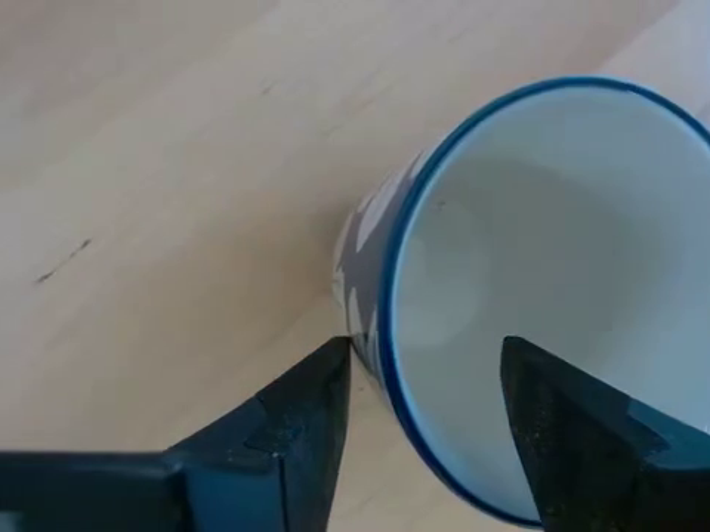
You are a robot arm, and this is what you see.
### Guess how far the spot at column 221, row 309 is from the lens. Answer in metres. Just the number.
0.176

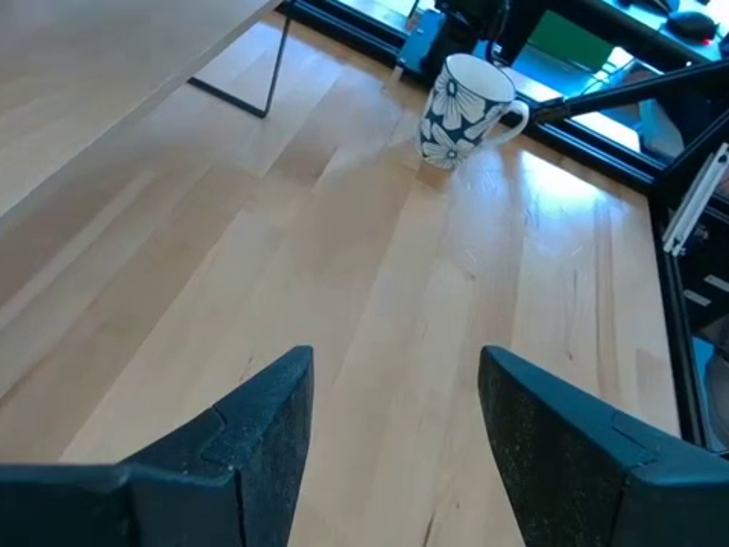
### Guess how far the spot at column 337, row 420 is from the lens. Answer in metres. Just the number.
0.368

